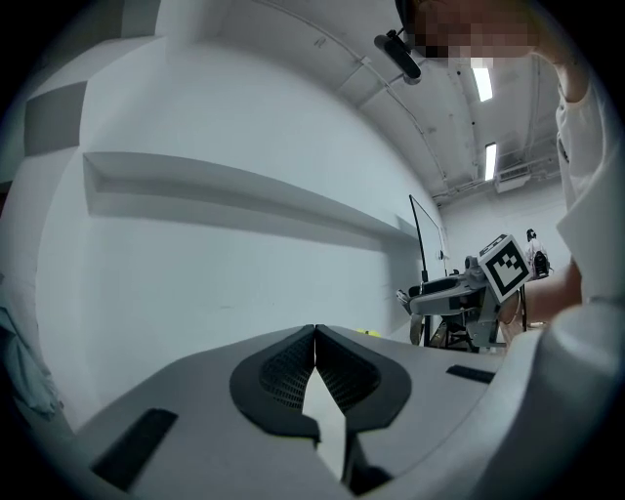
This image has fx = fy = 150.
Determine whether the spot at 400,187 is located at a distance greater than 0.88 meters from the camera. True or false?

True.

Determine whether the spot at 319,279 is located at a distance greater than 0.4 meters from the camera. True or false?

True.

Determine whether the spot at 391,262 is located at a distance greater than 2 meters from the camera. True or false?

False.

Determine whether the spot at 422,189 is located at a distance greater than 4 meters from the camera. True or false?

False.

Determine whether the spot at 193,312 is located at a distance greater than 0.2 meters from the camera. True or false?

True.

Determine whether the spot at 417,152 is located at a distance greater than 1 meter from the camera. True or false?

True.

